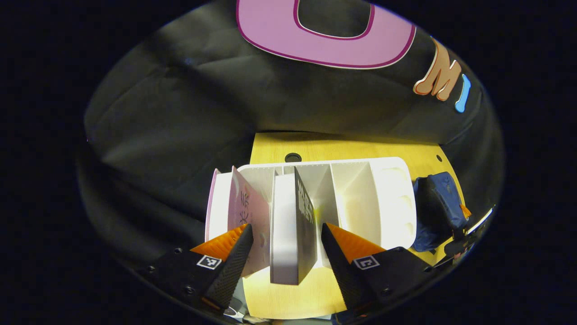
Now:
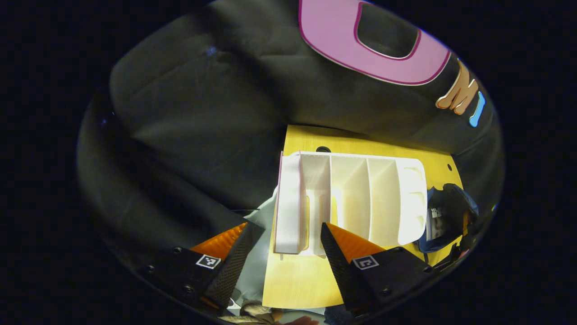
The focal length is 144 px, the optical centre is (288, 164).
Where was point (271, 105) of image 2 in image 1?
[223, 116]
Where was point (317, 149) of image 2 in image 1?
[286, 156]
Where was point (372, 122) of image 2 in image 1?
[344, 120]
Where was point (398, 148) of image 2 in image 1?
[381, 145]
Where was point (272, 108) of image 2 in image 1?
[226, 118]
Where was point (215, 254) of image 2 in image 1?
on the gripper
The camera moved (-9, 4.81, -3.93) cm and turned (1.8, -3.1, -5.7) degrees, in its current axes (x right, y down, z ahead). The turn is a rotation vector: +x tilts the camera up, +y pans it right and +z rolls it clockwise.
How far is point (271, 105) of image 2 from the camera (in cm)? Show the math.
Match in image 1: (223, 116)
Lens distortion: too large to triangulate
Estimated depth ~ 39.8 cm
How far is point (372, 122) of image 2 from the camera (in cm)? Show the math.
Match in image 1: (344, 120)
Lens distortion: too large to triangulate
Estimated depth ~ 42.3 cm
